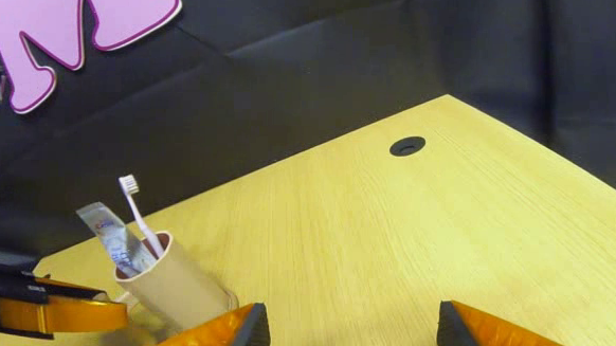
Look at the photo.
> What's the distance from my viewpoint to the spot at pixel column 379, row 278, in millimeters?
Approximately 276 mm.
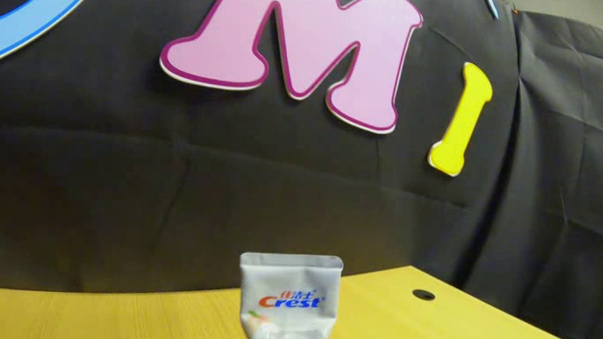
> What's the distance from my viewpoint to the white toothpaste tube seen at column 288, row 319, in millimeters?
Approximately 105 mm.
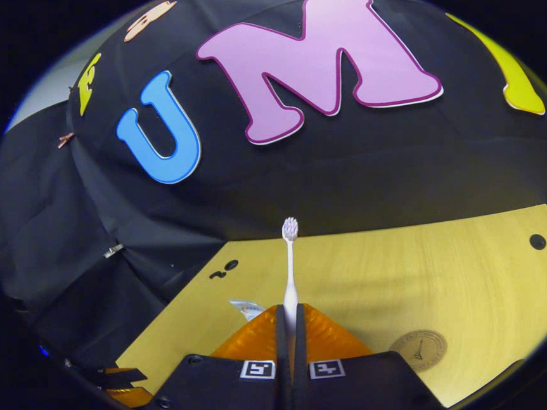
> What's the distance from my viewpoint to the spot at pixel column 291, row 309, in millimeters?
Approximately 118 mm.
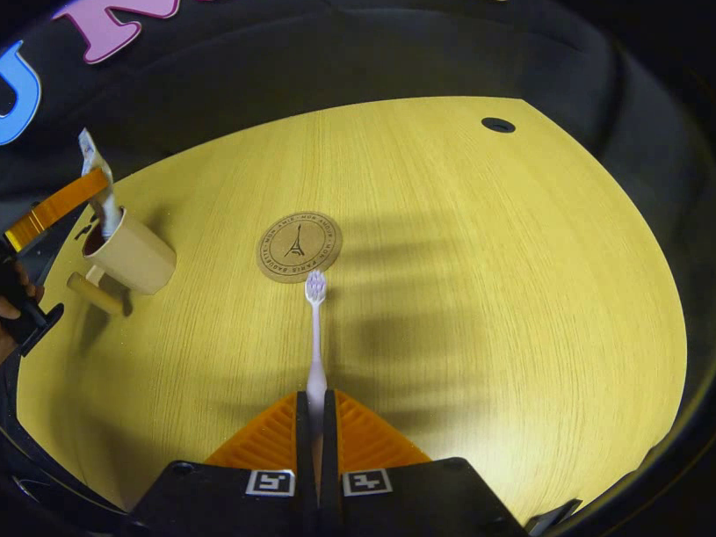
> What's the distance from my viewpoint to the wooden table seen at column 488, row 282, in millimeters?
Approximately 223 mm.
